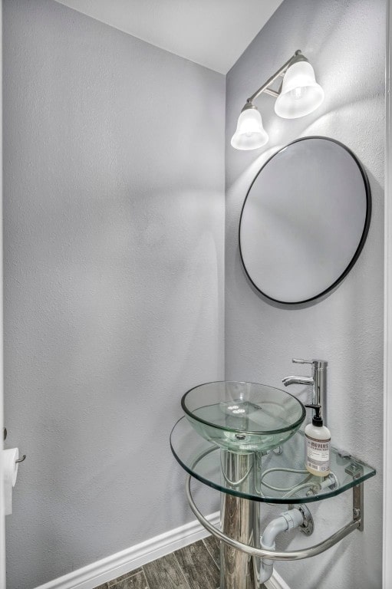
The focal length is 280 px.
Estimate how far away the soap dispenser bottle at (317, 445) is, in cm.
81.5
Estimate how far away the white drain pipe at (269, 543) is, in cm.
91.9
